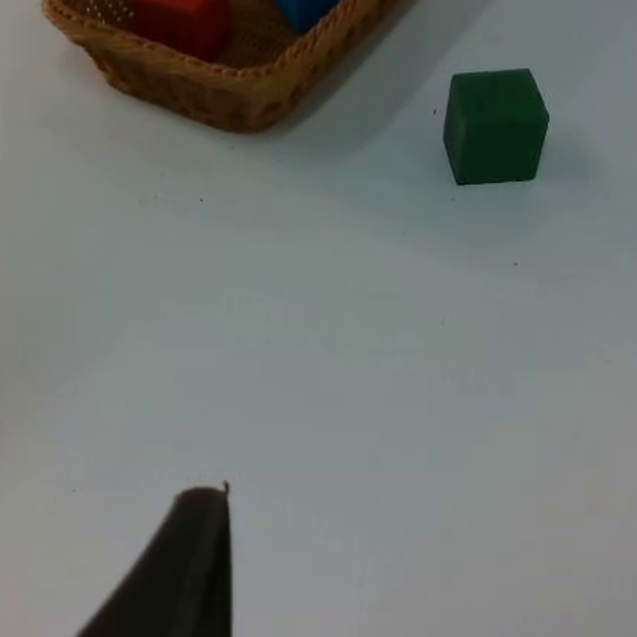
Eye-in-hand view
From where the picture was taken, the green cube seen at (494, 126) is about 54 cm away.
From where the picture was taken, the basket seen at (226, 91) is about 58 cm away.
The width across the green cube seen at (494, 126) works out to 7 cm.
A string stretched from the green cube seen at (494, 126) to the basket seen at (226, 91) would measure 17 cm.
